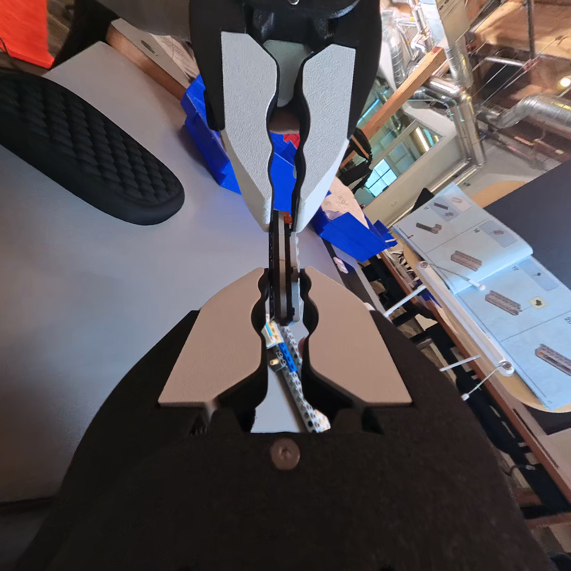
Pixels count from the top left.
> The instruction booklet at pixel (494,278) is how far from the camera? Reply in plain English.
The estimated depth of the instruction booklet at pixel (494,278) from the camera is 392 mm.
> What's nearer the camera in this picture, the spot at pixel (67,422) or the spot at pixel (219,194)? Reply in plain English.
Comparing the spot at pixel (67,422) with the spot at pixel (219,194), the nearer to the camera is the spot at pixel (67,422).
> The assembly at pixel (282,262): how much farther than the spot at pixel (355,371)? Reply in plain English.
The additional distance from the camera to the assembly at pixel (282,262), beyond the spot at pixel (355,371), is 69 mm.
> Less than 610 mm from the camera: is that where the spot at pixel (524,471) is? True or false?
False.
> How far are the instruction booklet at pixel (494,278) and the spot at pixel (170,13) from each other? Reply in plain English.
Taking depth into account, the instruction booklet at pixel (494,278) and the spot at pixel (170,13) are 518 mm apart.
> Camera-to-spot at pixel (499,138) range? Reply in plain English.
From the look of it, the spot at pixel (499,138) is 3822 mm from the camera.
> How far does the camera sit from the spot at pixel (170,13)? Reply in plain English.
The estimated depth of the spot at pixel (170,13) from the camera is 186 mm.
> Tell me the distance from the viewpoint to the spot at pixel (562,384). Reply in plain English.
The depth at the spot at pixel (562,384) is 322 mm.
